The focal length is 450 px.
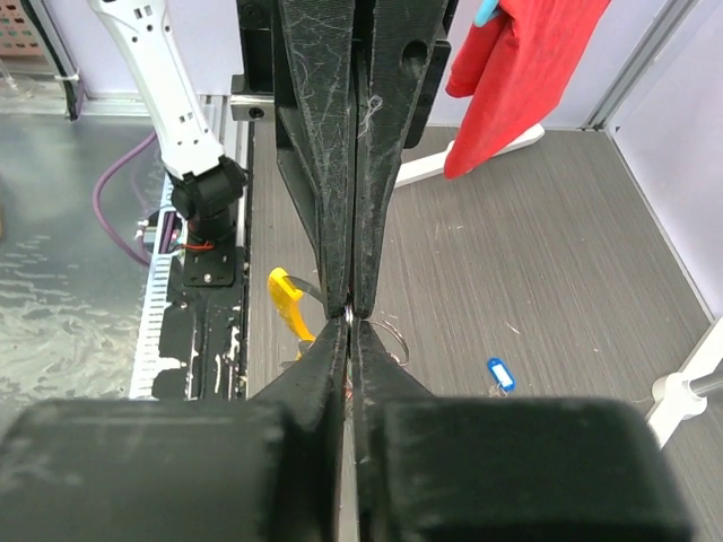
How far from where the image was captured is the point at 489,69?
0.454 metres

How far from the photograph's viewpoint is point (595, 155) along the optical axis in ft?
2.819

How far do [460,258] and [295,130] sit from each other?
56.7cm

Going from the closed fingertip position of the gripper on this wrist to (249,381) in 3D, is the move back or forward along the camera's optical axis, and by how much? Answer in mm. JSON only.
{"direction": "forward", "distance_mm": 406}

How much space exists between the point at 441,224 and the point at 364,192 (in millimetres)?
609

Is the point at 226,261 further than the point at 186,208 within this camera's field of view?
Yes

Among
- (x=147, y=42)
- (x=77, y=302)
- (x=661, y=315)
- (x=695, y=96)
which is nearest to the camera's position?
(x=147, y=42)

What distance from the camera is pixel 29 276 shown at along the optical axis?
594 millimetres

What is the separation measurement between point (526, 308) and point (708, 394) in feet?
0.785

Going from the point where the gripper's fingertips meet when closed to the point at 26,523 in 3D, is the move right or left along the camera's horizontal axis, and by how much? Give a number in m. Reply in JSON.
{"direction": "left", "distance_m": 0.020}

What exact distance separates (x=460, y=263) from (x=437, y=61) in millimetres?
572

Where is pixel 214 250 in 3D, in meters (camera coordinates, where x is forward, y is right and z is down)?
(0.639, -0.204, -0.037)

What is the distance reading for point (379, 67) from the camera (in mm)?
123

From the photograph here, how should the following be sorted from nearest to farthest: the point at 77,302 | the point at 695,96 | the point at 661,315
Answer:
1. the point at 77,302
2. the point at 661,315
3. the point at 695,96

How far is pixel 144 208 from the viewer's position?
67.5 cm

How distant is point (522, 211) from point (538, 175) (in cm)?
10.4

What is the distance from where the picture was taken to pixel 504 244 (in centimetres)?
71.5

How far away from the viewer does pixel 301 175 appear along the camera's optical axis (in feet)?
0.566

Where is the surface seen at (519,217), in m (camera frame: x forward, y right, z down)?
(0.751, 0.278, -0.100)

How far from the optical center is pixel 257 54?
0.157m

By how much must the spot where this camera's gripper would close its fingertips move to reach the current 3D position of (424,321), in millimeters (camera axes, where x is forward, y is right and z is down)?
(477, 99, 46)

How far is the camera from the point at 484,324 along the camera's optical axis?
63.5cm

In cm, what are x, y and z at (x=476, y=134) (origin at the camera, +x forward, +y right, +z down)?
(53.1, 14.5, -17.0)

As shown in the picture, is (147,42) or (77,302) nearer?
(147,42)

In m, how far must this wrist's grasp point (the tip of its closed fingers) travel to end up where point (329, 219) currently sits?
0.038

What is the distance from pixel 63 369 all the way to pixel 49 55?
511 mm
